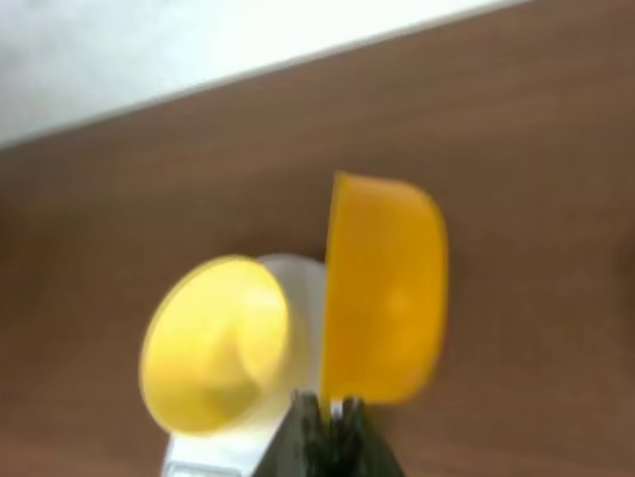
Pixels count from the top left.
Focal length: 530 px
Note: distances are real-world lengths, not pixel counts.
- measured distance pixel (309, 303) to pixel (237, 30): 335 millimeters.
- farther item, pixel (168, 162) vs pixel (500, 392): Pixel (168, 162).
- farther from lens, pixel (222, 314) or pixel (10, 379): Pixel (10, 379).
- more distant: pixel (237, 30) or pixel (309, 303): Pixel (237, 30).
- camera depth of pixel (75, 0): 567 millimeters.
